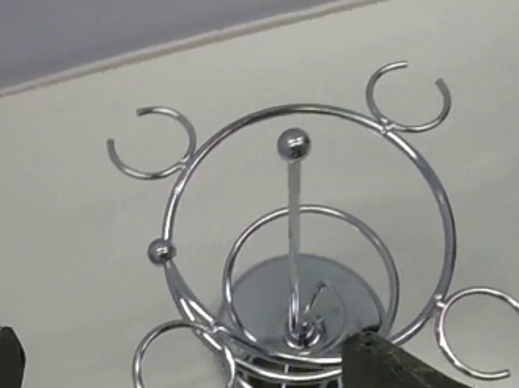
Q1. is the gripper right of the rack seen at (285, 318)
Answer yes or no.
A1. No.

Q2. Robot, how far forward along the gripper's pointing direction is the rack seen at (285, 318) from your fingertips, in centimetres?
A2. 23.3 cm.

